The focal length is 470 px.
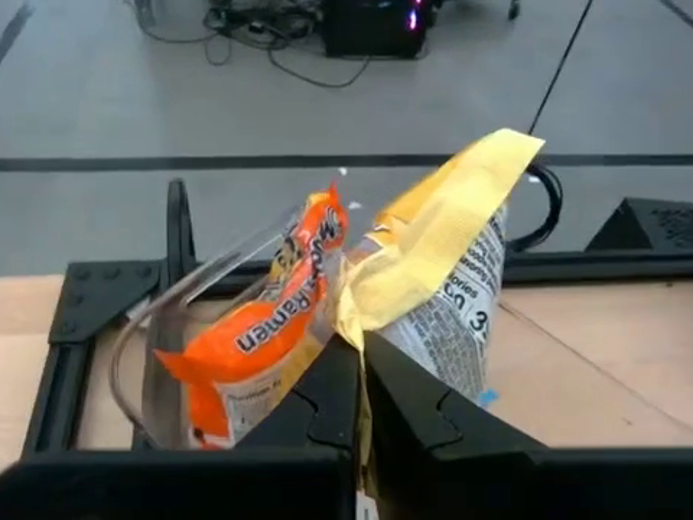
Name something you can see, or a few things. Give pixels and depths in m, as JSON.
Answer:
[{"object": "yellow-topped crinkly foil snack packet", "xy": [441, 267], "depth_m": 0.127}]

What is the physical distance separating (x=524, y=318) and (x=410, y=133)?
65.50 inches

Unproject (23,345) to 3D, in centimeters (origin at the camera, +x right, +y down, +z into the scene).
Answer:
(-20.4, 5.4, 27.7)

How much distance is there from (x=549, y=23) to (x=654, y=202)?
2.217 metres

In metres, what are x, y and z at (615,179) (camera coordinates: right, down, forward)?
(1.014, -0.303, 1.856)

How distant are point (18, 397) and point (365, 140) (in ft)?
5.565

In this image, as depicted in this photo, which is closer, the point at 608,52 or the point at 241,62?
the point at 241,62

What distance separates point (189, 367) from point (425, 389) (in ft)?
0.325

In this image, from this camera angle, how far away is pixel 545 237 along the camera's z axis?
147.2cm

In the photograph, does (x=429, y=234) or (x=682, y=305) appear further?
(x=682, y=305)

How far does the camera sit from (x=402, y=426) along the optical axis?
0.222ft

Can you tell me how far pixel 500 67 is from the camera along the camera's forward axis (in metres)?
2.313

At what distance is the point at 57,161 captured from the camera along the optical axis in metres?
1.596

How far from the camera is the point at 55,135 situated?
168.0 cm

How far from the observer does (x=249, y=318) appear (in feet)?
0.518

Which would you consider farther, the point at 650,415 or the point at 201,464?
the point at 650,415

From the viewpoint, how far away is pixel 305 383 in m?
0.077

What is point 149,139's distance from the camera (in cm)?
171.7
